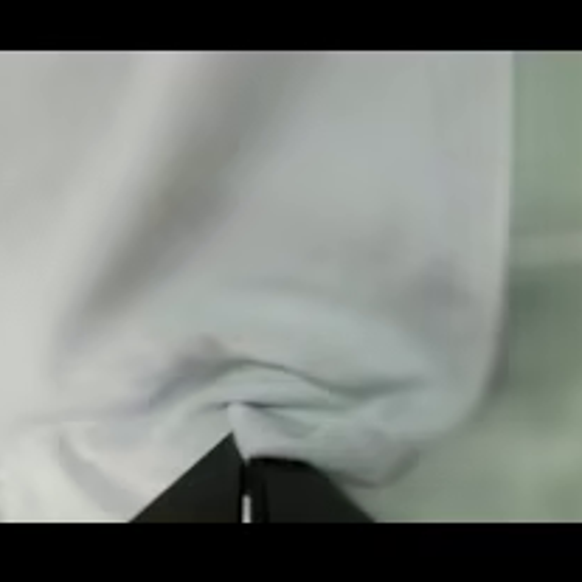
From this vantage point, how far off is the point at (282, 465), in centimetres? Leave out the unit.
16.0
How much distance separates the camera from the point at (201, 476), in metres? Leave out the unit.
0.151
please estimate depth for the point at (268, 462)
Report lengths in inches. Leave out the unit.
6.4
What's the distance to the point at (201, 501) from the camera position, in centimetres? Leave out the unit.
13.7
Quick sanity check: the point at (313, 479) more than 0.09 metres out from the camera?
Yep
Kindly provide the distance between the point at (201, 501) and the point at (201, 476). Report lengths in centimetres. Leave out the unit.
1.5
